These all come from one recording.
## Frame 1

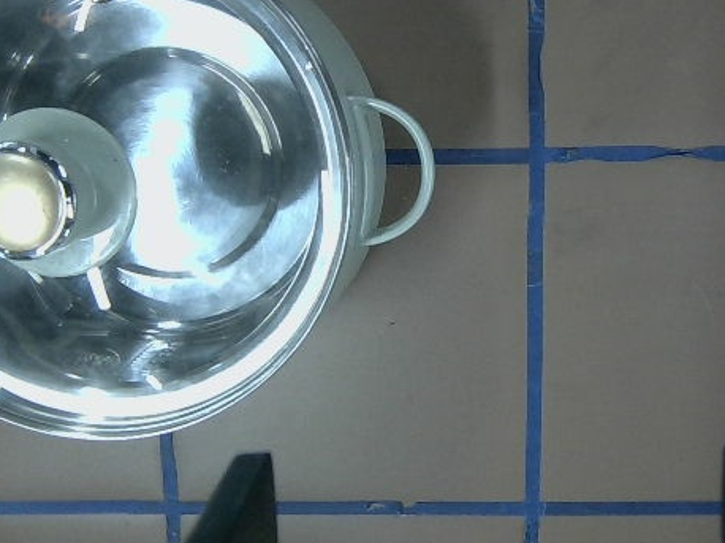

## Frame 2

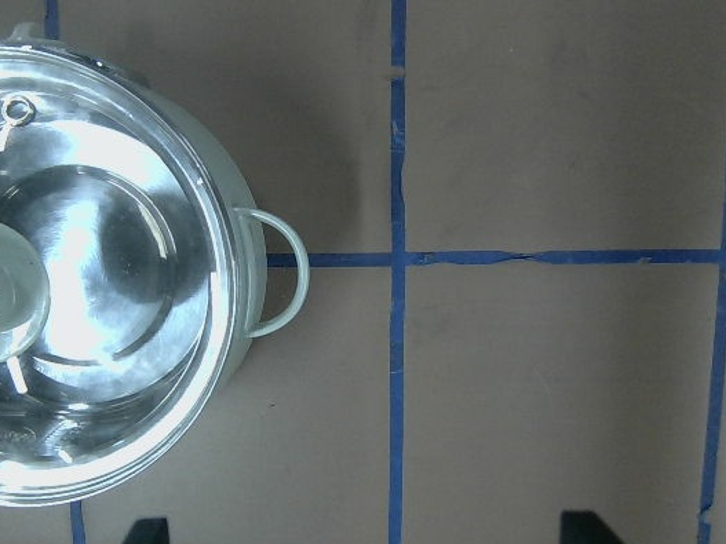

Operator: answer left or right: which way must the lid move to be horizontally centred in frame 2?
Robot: right
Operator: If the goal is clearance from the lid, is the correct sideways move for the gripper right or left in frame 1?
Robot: right
